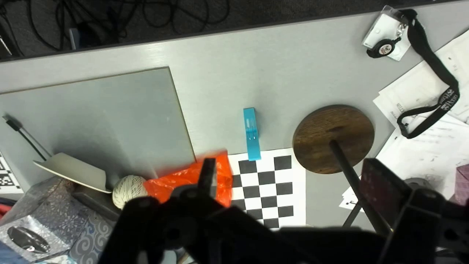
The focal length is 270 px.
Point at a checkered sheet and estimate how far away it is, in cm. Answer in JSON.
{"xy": [269, 190], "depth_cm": 65.6}
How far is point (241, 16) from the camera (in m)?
1.176
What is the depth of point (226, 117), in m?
0.551
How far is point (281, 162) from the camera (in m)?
0.609
